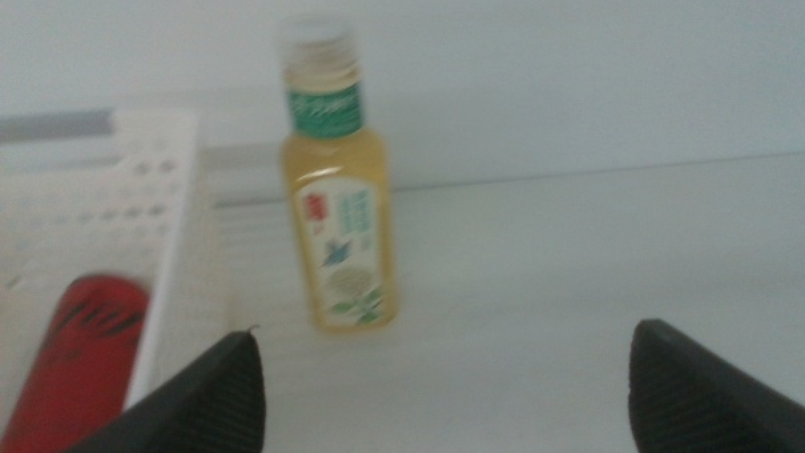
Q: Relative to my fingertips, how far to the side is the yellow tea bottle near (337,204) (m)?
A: left by 0.05 m
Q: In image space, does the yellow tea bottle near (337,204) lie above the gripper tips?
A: yes
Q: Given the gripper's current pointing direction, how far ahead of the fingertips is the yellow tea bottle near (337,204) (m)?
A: 0.21 m
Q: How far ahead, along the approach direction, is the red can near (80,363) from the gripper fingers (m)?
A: 0.16 m
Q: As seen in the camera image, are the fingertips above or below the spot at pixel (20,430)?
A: above
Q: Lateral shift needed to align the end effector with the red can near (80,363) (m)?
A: left by 0.18 m
